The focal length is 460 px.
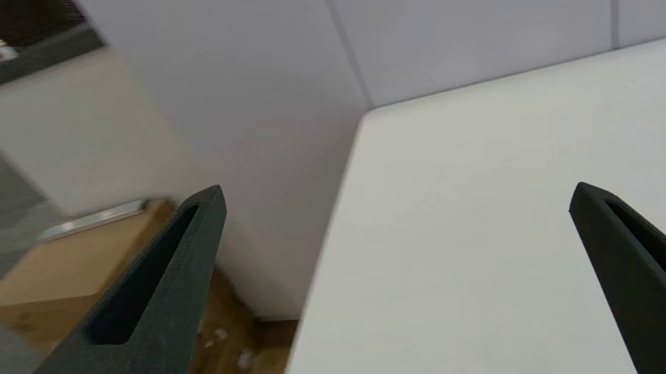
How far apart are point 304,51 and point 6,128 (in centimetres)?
86.0

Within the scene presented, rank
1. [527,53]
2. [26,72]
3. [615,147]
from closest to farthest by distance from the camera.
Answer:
[615,147], [527,53], [26,72]

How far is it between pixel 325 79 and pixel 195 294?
29.46 inches

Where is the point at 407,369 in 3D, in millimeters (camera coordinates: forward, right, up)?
(403, 68, -166)

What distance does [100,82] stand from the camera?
3.447 feet

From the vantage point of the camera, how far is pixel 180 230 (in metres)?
0.11

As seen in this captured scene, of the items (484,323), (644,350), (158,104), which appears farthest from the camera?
(158,104)

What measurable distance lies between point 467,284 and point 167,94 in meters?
0.70

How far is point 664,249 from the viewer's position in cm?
8.7

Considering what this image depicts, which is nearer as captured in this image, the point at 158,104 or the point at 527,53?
the point at 527,53

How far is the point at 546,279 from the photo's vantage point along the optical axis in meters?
0.42

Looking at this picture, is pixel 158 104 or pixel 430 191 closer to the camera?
pixel 430 191

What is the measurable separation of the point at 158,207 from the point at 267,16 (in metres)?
0.66

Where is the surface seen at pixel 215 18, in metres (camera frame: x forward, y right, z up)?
(0.786, -0.189, 0.274)

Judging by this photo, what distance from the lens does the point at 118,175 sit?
122.1 centimetres

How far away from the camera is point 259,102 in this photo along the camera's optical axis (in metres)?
0.88

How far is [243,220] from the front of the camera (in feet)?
3.63

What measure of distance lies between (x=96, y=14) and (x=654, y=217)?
0.88m

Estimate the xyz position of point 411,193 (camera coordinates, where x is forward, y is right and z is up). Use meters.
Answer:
(0.596, 0.104, -0.010)

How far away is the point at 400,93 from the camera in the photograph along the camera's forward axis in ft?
2.63

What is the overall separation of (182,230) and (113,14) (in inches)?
33.26

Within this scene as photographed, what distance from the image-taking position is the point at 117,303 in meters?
0.09
